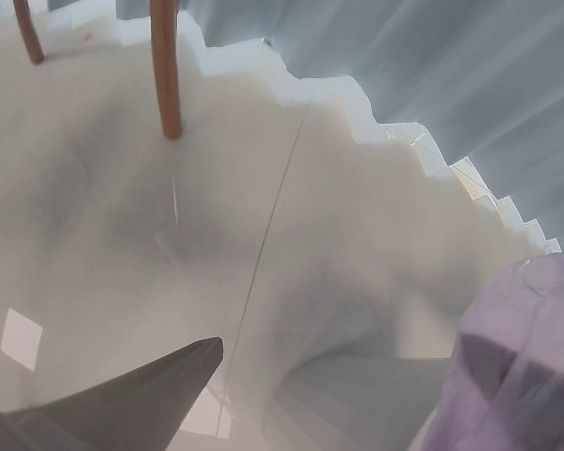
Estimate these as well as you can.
distance camera to the surface at [420, 42] (centimetres) ... 30.8
straight-line distance the surface at [261, 74] to the surface at [252, 113] (centimetres) ... 11.0
the surface at [164, 200] depth estimate (centimetres) ... 32.1
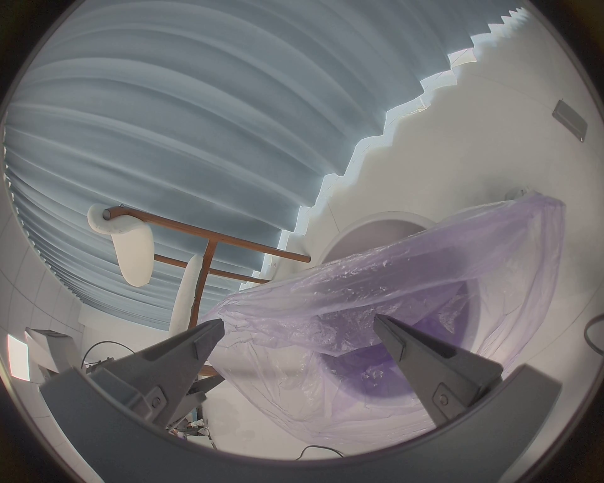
distance camera to the surface at [297, 97] (centimetres) ... 42.0
straight-line distance the surface at [297, 97] to the surface at [337, 185] (centimetres) ... 36.9
the surface at [349, 192] depth estimate (centimetres) ... 58.3
